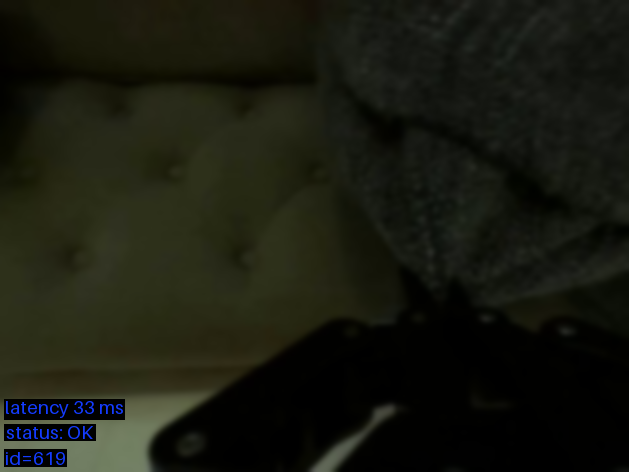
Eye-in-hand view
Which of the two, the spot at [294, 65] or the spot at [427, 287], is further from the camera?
I think the spot at [294, 65].

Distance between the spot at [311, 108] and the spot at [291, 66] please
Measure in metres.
My estimate is 0.056 m.

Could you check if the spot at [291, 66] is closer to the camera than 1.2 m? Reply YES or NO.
YES

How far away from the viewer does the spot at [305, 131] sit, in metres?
It's 0.557 m away.

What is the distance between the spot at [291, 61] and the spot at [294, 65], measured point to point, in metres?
About 0.006 m.

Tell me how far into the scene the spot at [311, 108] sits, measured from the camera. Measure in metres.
Maybe 0.573 m.

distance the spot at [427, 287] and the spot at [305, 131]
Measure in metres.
About 0.439 m, straight-line.

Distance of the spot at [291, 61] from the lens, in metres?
About 0.571 m from the camera.

